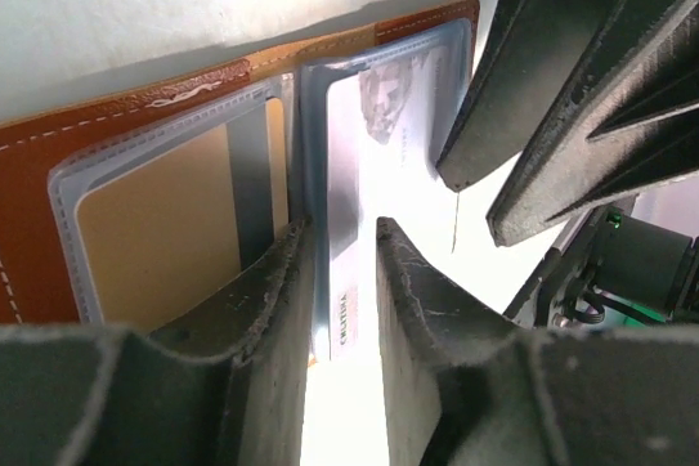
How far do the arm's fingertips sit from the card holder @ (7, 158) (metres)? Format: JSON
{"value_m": 0.084}

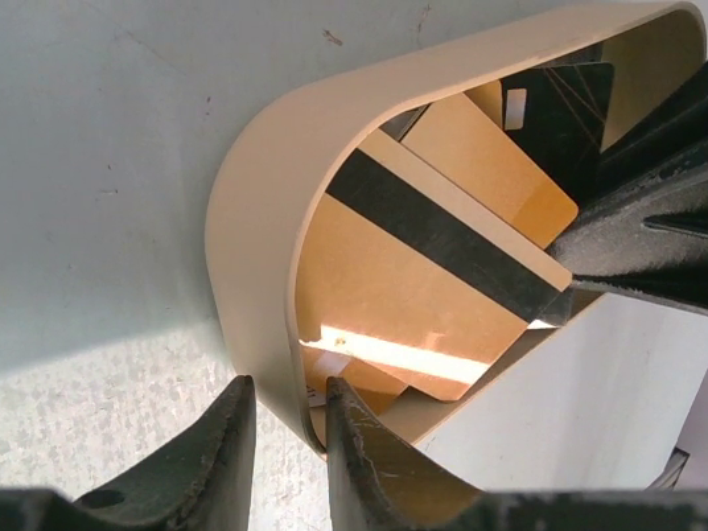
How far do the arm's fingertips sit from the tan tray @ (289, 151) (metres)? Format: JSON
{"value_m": 0.060}

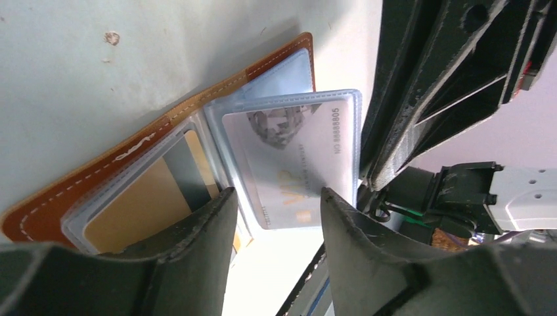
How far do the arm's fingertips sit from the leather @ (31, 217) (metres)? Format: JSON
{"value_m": 0.098}

